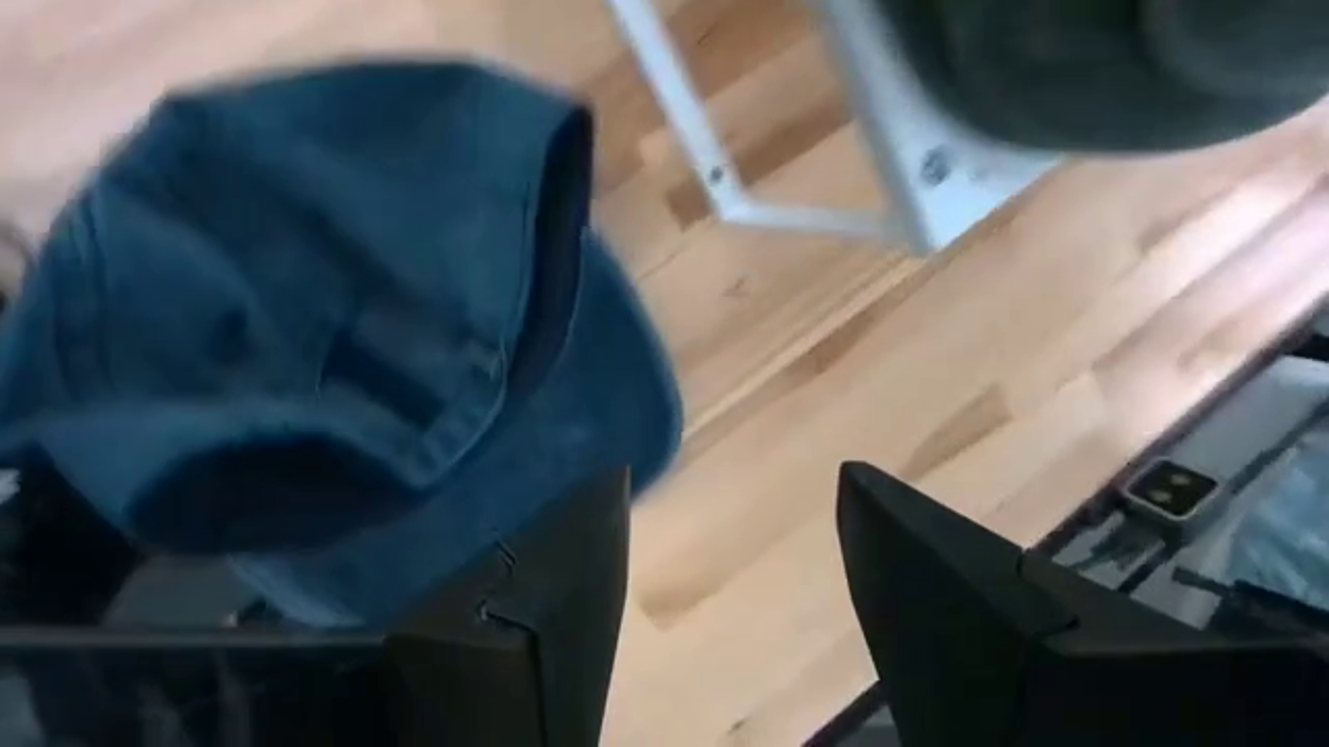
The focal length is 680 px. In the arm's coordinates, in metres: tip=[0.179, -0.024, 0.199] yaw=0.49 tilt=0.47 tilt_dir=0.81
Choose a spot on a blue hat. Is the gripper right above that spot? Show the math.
Blue hat: at (335, 360)
Going straight down, the gripper lands at: (498, 345)
Gap right in the picture ≈ -0.060 m
Gap up in the picture ≈ -0.004 m
Picture right, in the arm's axes = (cos(yaw), sin(yaw)) = (cos(0.49), sin(0.49)) = (0.882, 0.471)
Picture up, in the arm's axes = (-sin(yaw), cos(yaw)) = (-0.471, 0.882)
Move = gap right × picture right + gap up × picture up = -0.060 × (0.882, 0.471) + (-0.004) × (-0.471, 0.882) = (-0.051, -0.032) m
Goal = tip + move = (0.179, -0.024) + (-0.051, -0.032) = (0.128, -0.056) m
Distance to move = √((-0.051)² + (-0.032)²) = 0.060 m
Lined up (within 0.02 m)? 0.060 ≥ 0.02, so no
